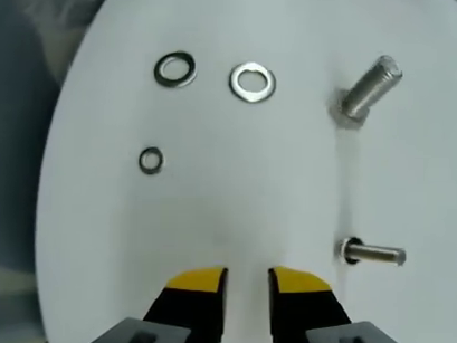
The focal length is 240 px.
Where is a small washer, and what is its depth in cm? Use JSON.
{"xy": [251, 97], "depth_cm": 17.1}
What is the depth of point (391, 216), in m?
0.158
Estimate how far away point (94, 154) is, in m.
0.153
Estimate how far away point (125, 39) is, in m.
0.180
